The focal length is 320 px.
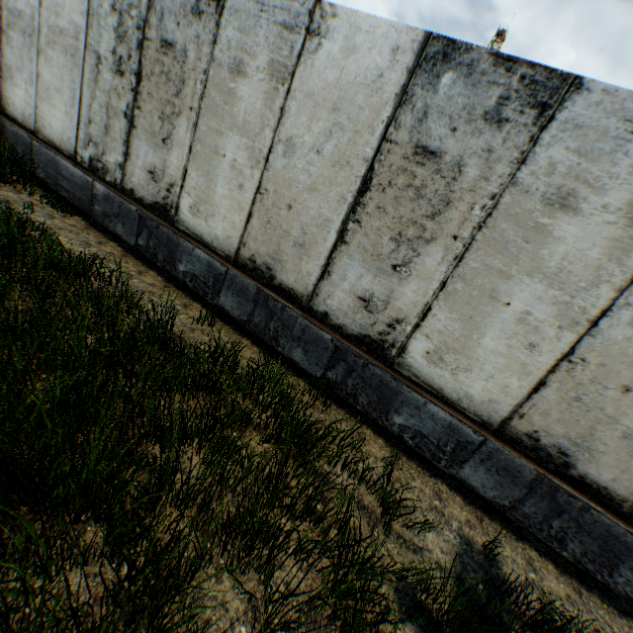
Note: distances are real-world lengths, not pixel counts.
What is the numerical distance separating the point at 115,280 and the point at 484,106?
475cm

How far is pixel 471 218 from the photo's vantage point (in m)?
2.95

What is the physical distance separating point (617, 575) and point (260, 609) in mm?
3403

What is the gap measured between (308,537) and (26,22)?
8.47m

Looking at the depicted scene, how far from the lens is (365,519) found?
281 centimetres

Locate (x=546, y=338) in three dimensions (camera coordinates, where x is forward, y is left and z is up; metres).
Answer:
(2.89, -2.10, -0.20)

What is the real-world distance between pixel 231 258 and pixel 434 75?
118 inches

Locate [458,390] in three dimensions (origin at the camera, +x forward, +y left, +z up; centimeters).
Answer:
(333, -149, -78)

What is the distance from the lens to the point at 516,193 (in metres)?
2.76

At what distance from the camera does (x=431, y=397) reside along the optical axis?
11.4 feet

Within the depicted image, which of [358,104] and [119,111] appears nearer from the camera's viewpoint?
[358,104]

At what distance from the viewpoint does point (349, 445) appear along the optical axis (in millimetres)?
3350

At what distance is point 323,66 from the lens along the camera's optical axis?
3262 mm

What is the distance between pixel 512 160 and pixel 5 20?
8419 mm

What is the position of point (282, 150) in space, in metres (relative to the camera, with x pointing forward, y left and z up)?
(3.66, 0.39, 1.91)

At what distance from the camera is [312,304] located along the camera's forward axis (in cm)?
390

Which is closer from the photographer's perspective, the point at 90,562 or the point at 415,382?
the point at 90,562

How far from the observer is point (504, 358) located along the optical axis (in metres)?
3.07

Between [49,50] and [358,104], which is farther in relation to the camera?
[49,50]

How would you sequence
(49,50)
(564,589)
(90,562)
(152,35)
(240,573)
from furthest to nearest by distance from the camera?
(49,50) > (152,35) > (564,589) > (240,573) > (90,562)

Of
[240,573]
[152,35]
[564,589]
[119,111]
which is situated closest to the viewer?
[240,573]

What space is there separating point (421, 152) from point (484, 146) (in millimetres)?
531

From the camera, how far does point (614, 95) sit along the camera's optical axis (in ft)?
7.79
